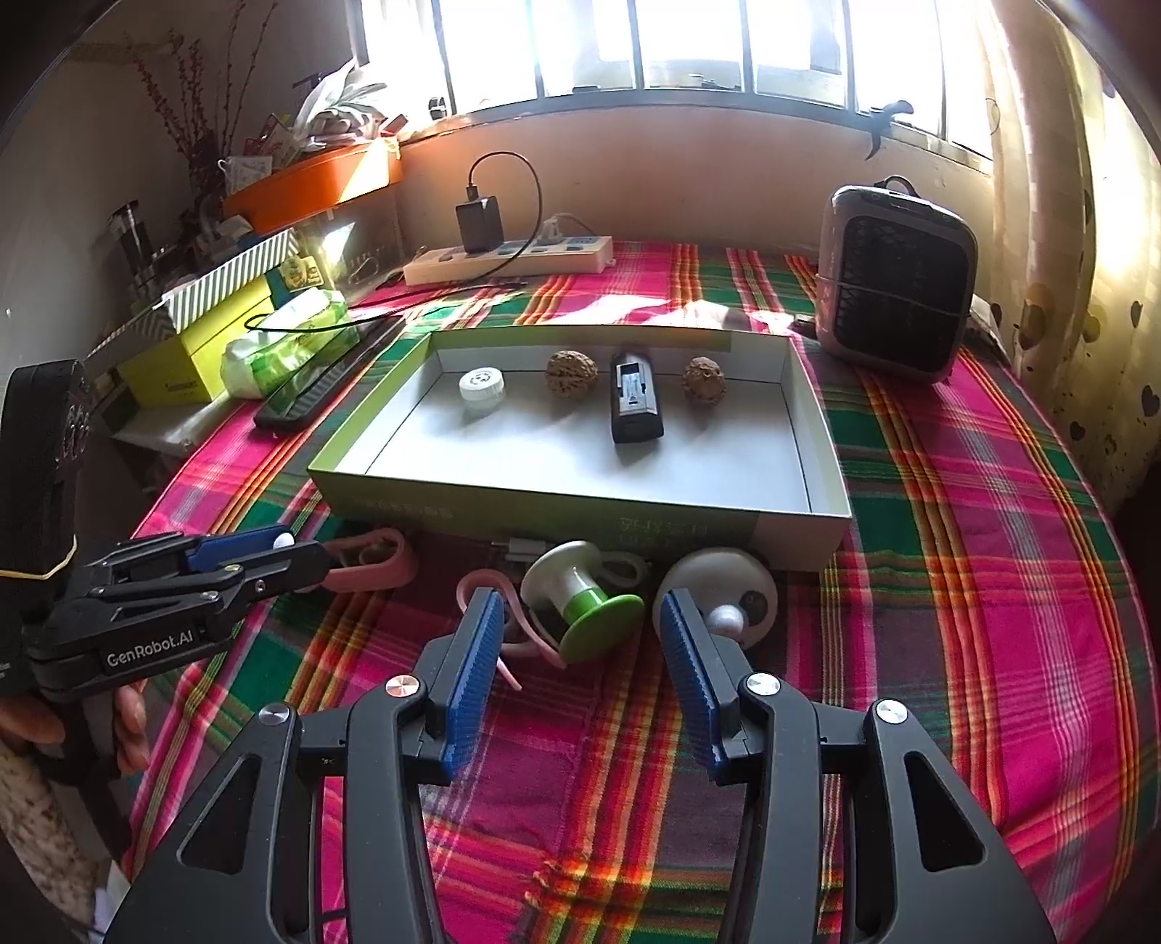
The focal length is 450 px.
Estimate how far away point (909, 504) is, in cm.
18.5
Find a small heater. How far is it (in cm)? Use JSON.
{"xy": [897, 260], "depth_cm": 20.5}
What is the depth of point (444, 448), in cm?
24.8
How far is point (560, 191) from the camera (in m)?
0.52
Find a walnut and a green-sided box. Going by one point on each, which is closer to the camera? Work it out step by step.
Walnut: at (570, 372), depth ≈ 25.1 cm
Green-sided box: at (744, 470), depth ≈ 21.2 cm
Depths: 21.2 < 25.1
Closer: green-sided box
